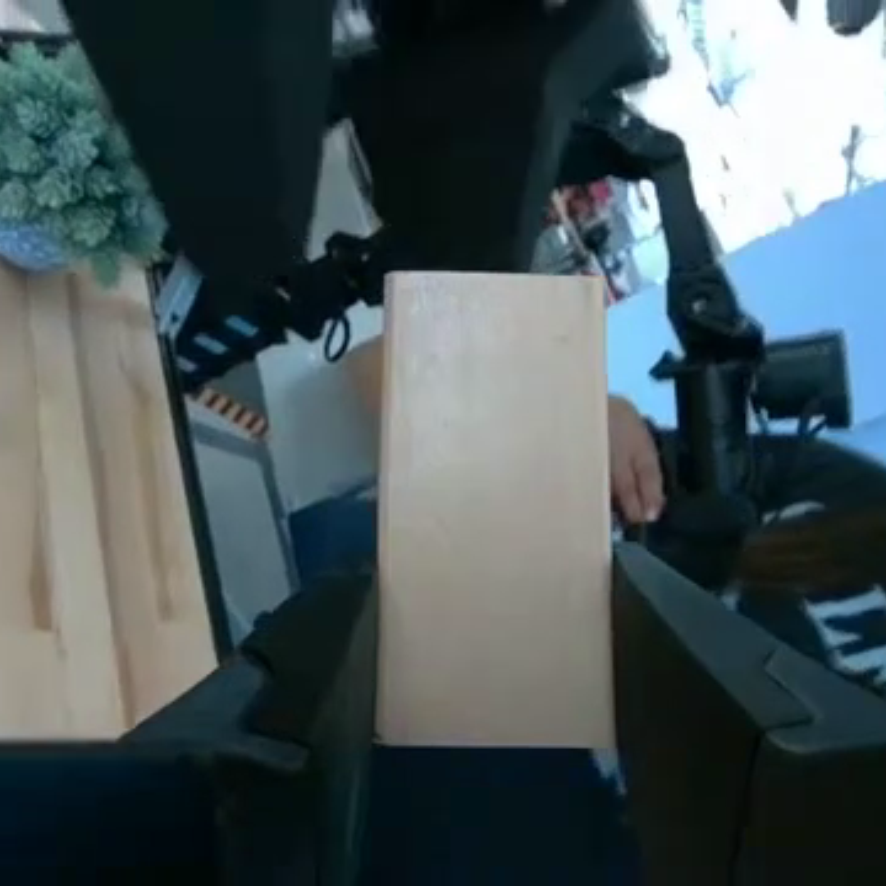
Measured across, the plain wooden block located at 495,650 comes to 3.0 cm.
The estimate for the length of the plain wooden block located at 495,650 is 6.2 cm.
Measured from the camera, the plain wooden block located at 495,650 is 10.2 cm away.
